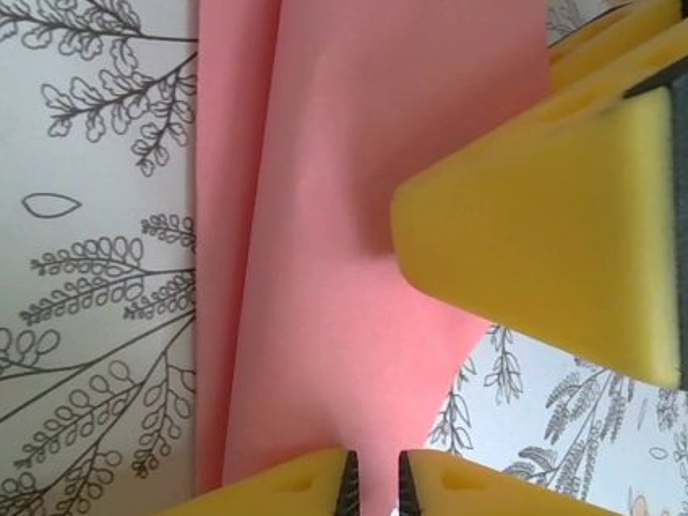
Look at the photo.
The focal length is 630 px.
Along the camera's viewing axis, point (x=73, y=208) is 8.8 centimetres out.
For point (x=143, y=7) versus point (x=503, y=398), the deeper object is point (x=503, y=398).
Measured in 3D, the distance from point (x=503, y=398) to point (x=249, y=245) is 8.0 centimetres.
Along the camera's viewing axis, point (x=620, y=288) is 7.1 centimetres out.
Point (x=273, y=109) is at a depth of 9.8 centimetres.
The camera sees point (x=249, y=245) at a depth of 10.3 centimetres.
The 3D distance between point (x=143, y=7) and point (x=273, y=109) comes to 2.4 centimetres.
